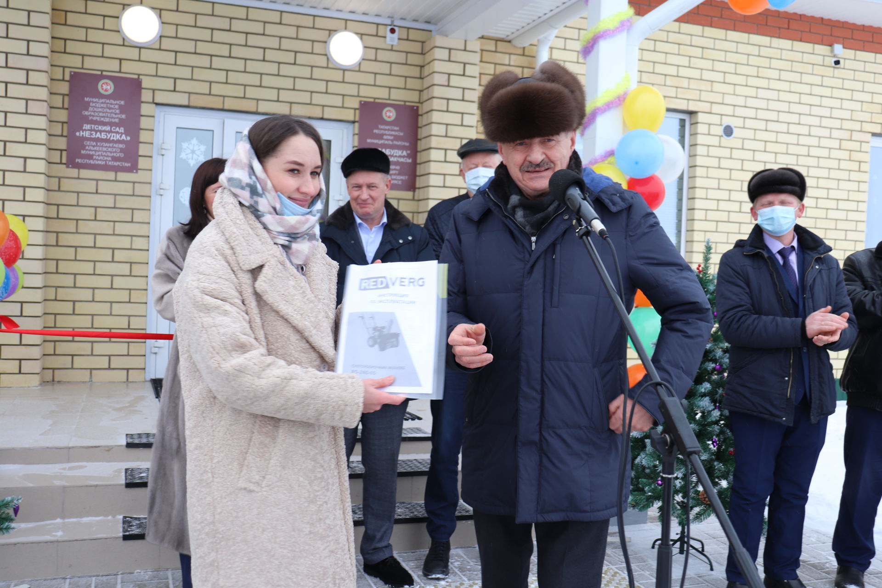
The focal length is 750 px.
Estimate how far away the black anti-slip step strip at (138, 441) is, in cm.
434.8
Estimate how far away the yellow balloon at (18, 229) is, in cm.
432.8
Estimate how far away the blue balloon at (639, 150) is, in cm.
444.9
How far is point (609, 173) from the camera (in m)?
4.613
